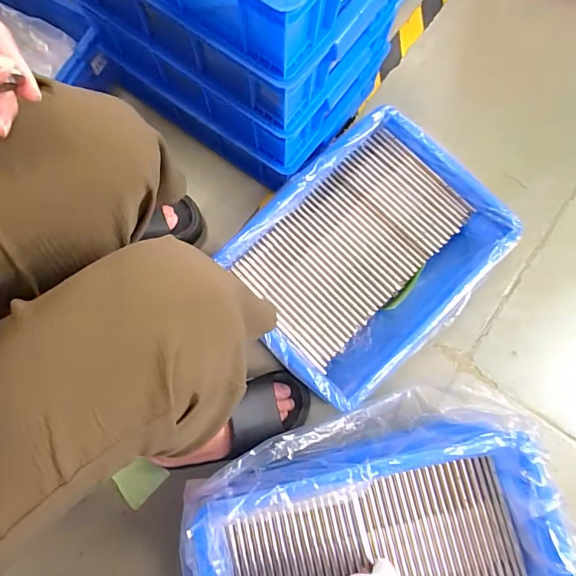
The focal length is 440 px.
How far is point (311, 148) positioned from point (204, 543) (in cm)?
57.3

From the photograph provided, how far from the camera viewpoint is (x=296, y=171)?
686mm

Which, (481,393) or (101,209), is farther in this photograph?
(481,393)

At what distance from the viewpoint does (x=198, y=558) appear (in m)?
0.48

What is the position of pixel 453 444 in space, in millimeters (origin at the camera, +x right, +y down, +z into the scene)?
(193, 183, 511)

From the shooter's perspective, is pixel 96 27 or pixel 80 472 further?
pixel 96 27

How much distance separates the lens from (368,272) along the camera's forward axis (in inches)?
27.77

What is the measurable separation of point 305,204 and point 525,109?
0.51m

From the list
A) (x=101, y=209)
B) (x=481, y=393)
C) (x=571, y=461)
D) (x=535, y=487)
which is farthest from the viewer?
(x=571, y=461)

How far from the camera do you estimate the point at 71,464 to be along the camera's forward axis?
30.3cm

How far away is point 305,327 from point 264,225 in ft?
0.57

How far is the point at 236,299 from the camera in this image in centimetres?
33.0

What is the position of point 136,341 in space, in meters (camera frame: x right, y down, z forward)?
(-0.102, 0.036, 0.294)

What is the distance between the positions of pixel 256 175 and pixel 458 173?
35.5 centimetres

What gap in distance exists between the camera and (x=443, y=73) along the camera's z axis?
861 mm

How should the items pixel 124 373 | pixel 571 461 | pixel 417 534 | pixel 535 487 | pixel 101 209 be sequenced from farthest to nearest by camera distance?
pixel 571 461 > pixel 417 534 > pixel 535 487 > pixel 101 209 > pixel 124 373

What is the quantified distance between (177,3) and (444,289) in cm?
53.1

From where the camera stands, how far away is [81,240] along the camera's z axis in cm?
37.6

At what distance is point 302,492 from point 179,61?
23.18 inches

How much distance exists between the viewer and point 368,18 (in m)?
0.56

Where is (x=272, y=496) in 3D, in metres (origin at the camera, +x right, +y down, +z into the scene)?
(-0.018, 0.238, 0.499)

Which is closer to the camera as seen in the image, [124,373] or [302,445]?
[124,373]

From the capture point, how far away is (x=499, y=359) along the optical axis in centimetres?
73.3
